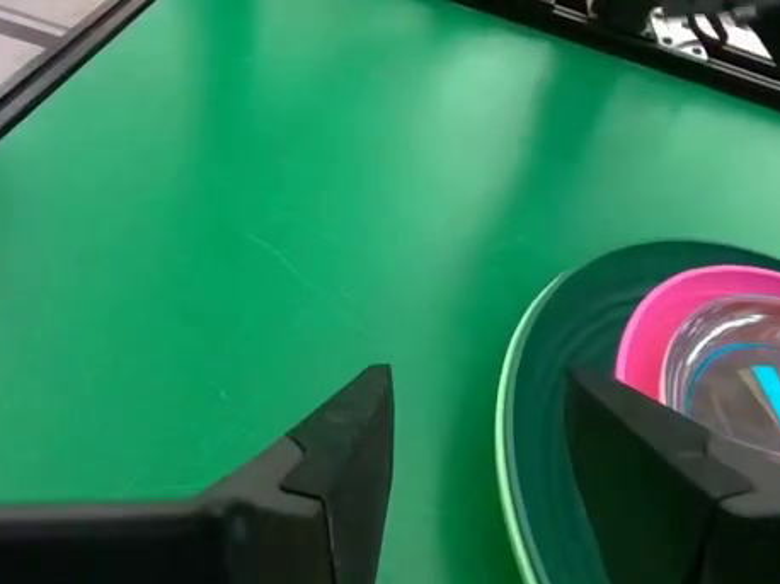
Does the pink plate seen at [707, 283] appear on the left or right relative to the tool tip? right
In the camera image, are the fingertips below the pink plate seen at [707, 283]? yes
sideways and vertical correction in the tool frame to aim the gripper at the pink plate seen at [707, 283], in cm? 11.7 cm right, 2.0 cm down
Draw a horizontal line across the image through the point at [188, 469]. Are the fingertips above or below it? above
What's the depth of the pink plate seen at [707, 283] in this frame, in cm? 24.7 cm
